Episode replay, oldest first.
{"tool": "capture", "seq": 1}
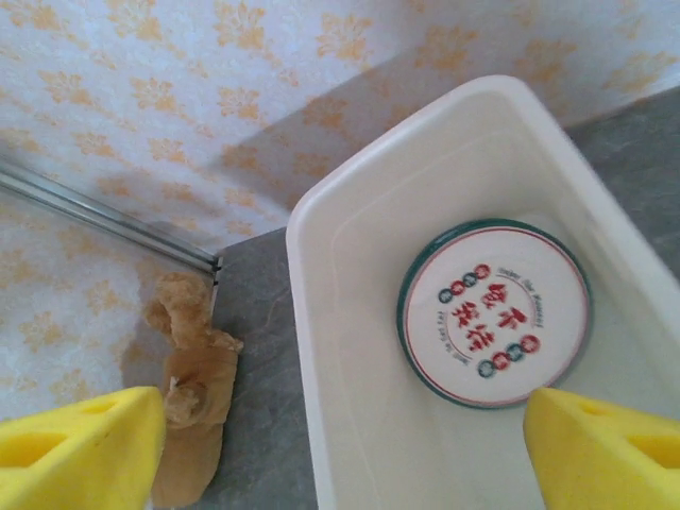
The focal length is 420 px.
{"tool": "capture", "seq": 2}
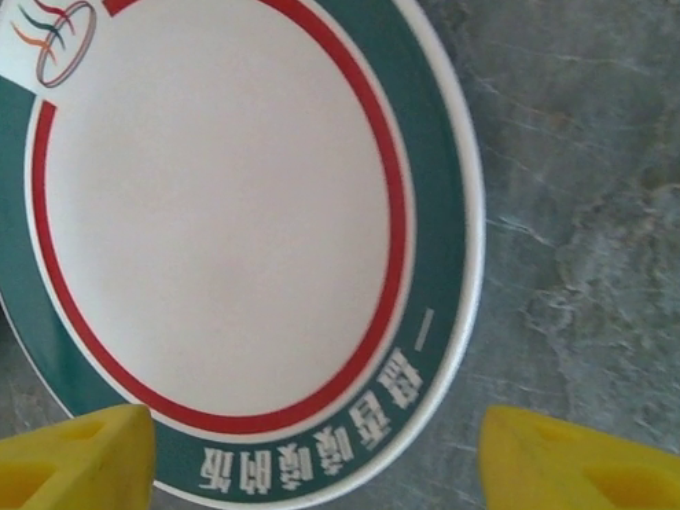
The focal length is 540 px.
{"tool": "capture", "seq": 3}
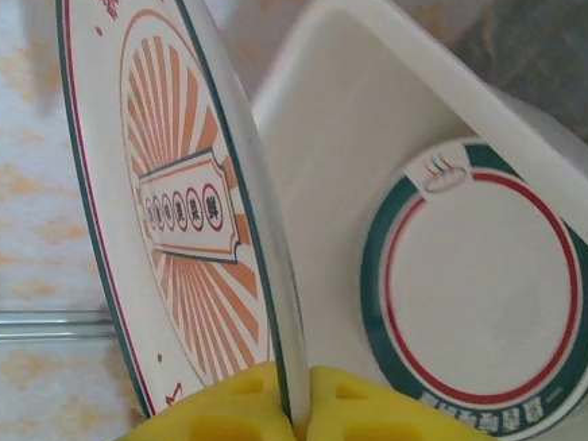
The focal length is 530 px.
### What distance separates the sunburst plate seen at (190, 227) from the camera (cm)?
Along the camera's viewing axis, the sunburst plate seen at (190, 227) is 15.4 cm out.

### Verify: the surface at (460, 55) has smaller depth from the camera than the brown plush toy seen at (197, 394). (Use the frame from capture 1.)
Yep

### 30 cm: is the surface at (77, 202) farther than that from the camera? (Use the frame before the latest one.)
Nope

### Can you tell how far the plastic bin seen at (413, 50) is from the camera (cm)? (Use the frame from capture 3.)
The camera sees the plastic bin seen at (413, 50) at a depth of 20.9 cm.

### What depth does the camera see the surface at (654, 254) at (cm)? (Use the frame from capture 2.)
The estimated depth of the surface at (654, 254) from the camera is 12.0 cm.

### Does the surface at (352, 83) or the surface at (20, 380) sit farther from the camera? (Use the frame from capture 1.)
As for the surface at (352, 83) and the surface at (20, 380), the farther away is the surface at (20, 380).

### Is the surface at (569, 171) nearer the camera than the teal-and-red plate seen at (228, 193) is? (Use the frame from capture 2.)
Yep

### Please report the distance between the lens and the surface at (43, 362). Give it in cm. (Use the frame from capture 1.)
The depth at the surface at (43, 362) is 57.0 cm.

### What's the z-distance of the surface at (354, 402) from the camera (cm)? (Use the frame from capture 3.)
The surface at (354, 402) lies at roughly 7.7 cm from the camera.

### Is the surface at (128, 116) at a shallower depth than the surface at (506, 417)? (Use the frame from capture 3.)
Yep

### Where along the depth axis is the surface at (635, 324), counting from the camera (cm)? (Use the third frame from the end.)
Seen from the camera, the surface at (635, 324) lies at a depth of 29.9 cm.

